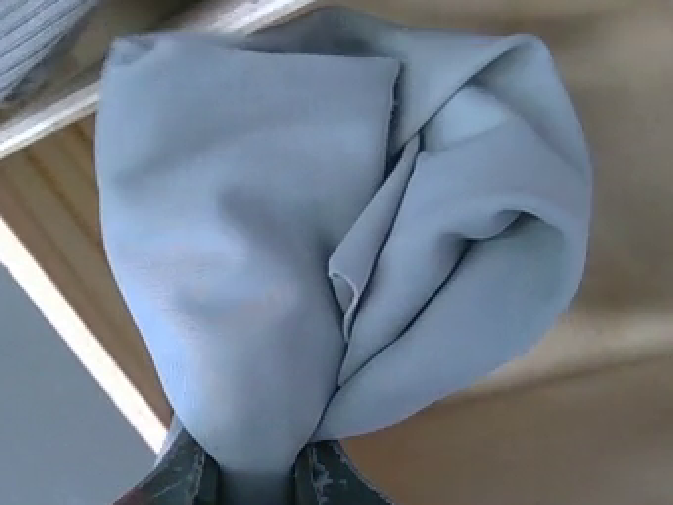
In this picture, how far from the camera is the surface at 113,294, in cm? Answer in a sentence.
Judging by eye, the surface at 113,294 is 15.0 cm from the camera.
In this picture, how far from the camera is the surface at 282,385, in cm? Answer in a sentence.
Judging by eye, the surface at 282,385 is 10.1 cm from the camera.
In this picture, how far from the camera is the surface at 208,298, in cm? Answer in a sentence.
Judging by eye, the surface at 208,298 is 10.0 cm from the camera.
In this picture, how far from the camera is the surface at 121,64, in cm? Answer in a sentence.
Judging by eye, the surface at 121,64 is 10.4 cm from the camera.
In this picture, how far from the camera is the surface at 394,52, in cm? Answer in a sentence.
Judging by eye, the surface at 394,52 is 11.0 cm from the camera.
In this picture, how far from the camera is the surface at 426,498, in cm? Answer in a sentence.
Judging by eye, the surface at 426,498 is 16.8 cm from the camera.
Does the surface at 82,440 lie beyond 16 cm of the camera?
Yes
